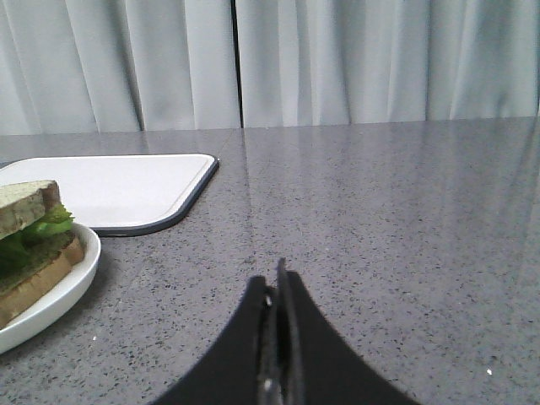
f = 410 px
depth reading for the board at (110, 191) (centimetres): 48.2
